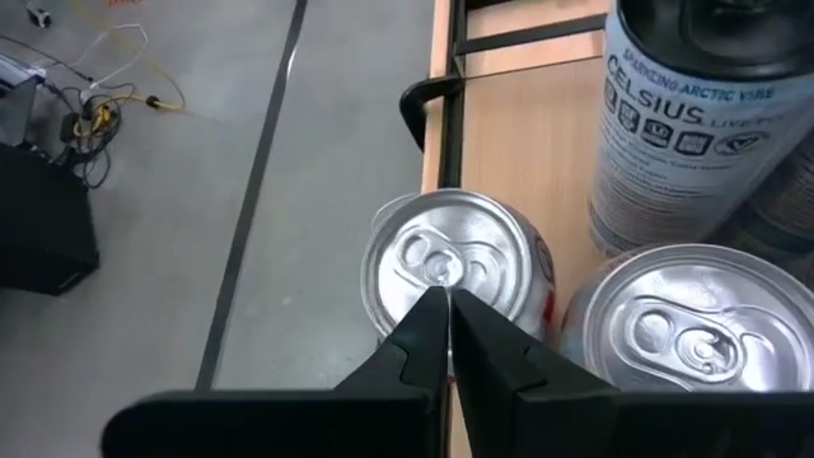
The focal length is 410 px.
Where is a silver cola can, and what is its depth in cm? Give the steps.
Pixel: (453, 241)
Opposite edges: (363, 263), (552, 266)
Apparent span = √((552 − 363)² + (266 − 263)²) = 189 px
Physical span ≈ 5.7 cm
Distance from the camera = focal length × physical span ÷ apparent span = 410 × 5.7 ÷ 189 = 12.4 cm
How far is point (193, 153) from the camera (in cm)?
189.4
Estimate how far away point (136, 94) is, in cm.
220.1
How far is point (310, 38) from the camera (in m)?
1.882
